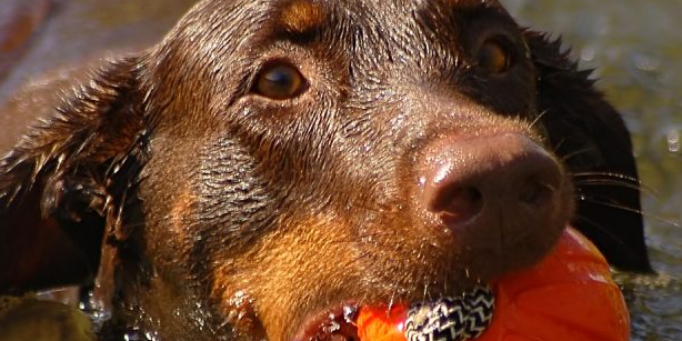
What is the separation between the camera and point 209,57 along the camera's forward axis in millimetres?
5245

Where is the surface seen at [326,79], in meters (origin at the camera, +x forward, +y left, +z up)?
(4.95, 0.04, 0.26)

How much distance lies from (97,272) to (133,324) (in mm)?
260

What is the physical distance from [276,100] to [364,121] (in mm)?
411

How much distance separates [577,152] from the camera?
5.49m

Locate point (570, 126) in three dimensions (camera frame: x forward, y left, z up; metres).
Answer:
(5.73, -0.75, 0.15)

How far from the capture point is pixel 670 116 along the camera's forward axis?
25.8 feet

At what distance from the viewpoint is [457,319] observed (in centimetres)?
429

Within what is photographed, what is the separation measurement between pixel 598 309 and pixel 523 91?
0.97 metres

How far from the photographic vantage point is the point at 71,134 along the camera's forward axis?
5.46 meters

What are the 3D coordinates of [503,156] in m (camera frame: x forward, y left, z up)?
(4.05, -0.38, 0.03)

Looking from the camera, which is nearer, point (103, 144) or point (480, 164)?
point (480, 164)

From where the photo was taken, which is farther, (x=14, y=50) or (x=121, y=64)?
(x=14, y=50)

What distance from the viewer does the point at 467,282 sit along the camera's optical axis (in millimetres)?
4284

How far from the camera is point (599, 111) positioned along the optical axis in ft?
18.8

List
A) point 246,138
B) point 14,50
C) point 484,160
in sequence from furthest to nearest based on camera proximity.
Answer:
1. point 14,50
2. point 246,138
3. point 484,160

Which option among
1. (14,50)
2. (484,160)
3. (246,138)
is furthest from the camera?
(14,50)

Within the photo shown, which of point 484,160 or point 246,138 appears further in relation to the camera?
point 246,138

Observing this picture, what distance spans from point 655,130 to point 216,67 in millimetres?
3100

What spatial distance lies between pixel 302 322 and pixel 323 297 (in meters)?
0.15

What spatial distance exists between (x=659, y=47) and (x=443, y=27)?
3.69 meters

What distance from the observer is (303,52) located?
5.04 m

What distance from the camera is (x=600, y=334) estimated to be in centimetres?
444
